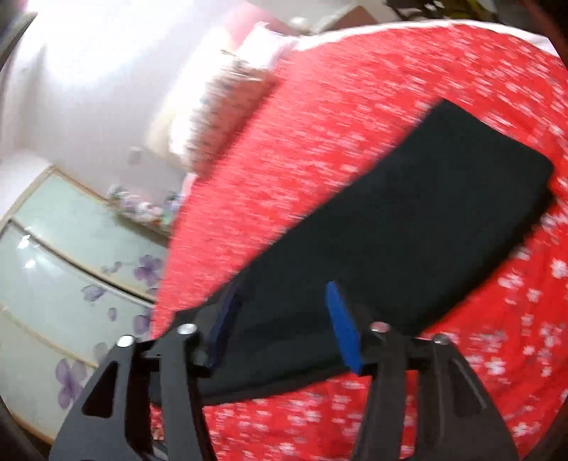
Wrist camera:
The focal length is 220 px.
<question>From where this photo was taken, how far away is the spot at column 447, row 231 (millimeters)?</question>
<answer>128</answer>
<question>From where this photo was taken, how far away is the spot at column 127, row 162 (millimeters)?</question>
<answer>1628</answer>
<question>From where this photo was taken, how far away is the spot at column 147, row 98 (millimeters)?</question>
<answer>1291</answer>
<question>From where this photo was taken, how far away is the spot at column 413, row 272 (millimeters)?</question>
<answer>140</answer>
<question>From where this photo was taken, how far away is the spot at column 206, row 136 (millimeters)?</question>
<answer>949</answer>
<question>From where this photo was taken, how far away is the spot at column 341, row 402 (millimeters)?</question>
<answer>125</answer>
